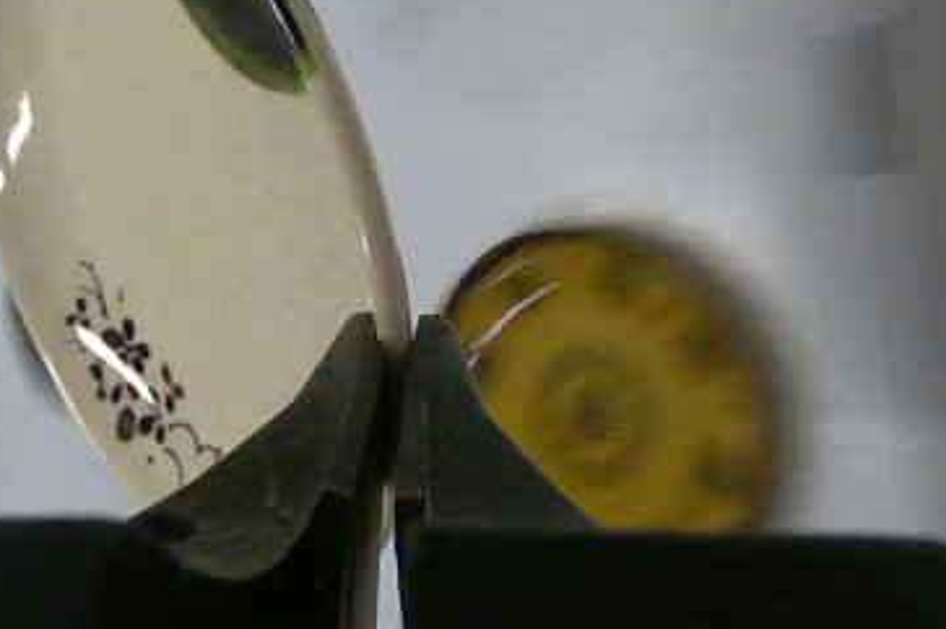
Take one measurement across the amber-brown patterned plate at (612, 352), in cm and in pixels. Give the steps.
True size: about 13.8 cm
Edge pixels: (499, 244), (762, 507)
Apparent size = sqrt((762 - 499)^2 + (507 - 244)^2) = 372 px
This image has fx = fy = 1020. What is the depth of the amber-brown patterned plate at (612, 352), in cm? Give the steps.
Depth = focal length * true size / apparent size = 1020 * 13.8 / 372 = 37.8 cm
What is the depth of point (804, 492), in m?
0.34
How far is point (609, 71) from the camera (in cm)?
38.1
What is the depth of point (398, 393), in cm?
11.7
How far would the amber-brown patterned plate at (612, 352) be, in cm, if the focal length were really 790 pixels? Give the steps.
Depth = focal length * true size / apparent size = 790 * 13.8 / 372 = 29.3 cm
